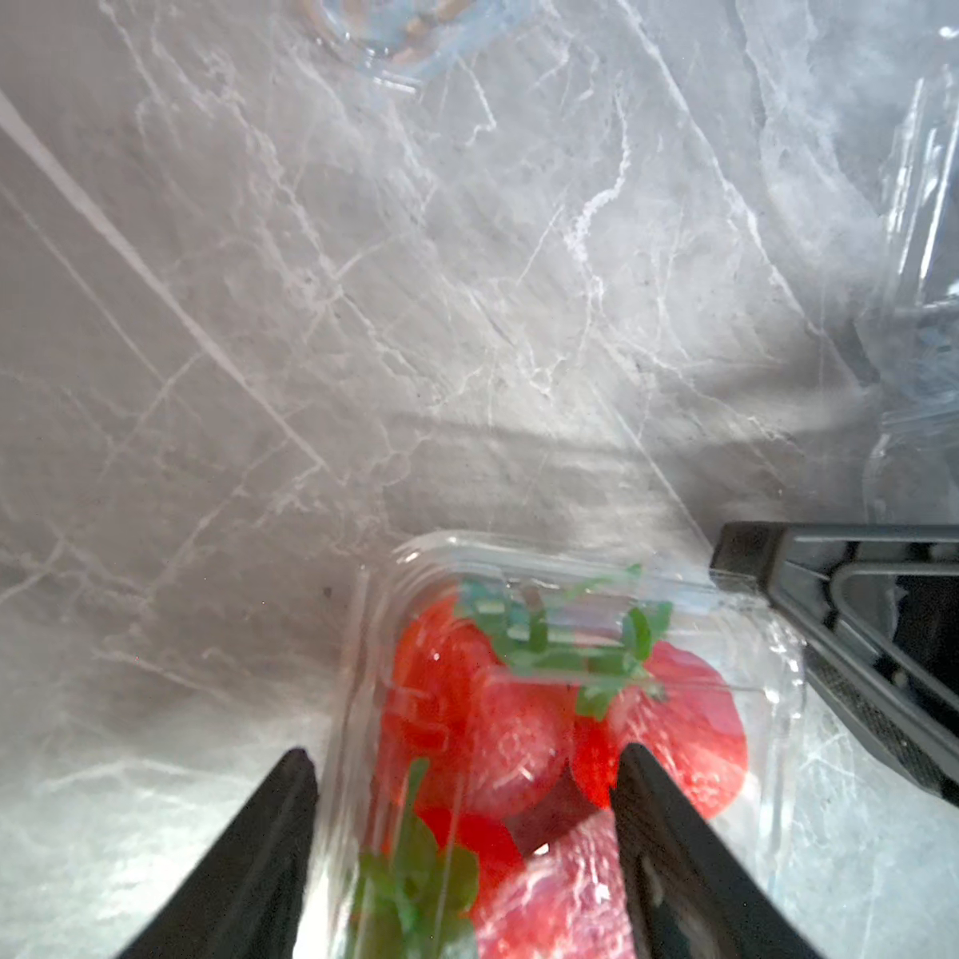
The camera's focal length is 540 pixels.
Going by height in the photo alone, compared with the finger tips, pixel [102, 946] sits lower.
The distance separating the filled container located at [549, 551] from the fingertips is 58 mm.
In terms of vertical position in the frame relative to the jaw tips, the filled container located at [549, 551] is further up.
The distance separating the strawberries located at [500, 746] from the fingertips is 11 mm.
